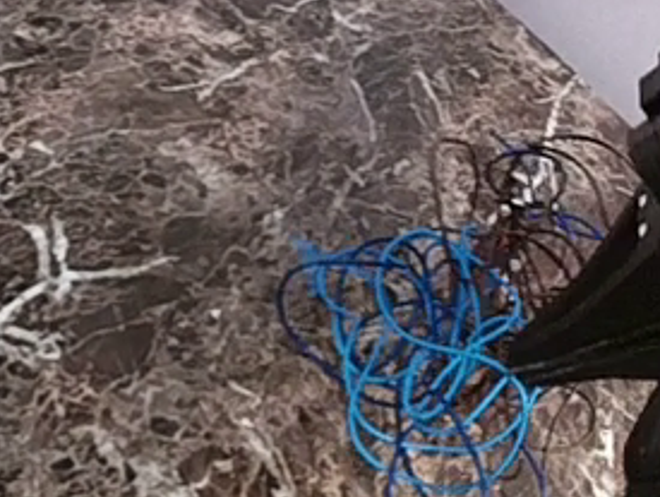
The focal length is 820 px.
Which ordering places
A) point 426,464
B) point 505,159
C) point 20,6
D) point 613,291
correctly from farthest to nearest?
point 505,159 → point 20,6 → point 426,464 → point 613,291

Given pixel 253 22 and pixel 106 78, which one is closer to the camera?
pixel 106 78

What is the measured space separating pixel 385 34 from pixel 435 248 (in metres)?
0.145

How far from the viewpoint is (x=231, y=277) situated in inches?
12.63

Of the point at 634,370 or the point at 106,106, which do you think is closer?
the point at 634,370

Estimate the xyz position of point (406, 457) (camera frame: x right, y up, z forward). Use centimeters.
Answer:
(3.1, -8.1, 31.5)

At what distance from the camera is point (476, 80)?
483 mm

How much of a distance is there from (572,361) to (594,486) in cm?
15.1

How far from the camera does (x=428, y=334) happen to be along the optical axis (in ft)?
1.162

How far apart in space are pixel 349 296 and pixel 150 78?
5.17 inches

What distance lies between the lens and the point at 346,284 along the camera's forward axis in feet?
1.138

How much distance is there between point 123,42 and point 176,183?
8.1 centimetres

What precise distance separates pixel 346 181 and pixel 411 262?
0.048 meters

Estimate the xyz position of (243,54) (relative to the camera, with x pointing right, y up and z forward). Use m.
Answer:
(-0.041, 0.095, 0.396)

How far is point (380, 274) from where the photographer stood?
14.13 inches

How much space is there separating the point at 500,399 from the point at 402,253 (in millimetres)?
79

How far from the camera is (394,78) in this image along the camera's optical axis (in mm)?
444

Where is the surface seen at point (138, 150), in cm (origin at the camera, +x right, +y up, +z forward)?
(-7.9, 4.1, 33.2)

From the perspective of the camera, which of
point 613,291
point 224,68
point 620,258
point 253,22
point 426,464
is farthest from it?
point 253,22

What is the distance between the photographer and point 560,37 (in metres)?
0.625

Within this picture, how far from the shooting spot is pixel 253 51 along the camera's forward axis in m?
0.401

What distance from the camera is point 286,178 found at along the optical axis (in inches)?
14.30

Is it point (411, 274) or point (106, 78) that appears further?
point (411, 274)
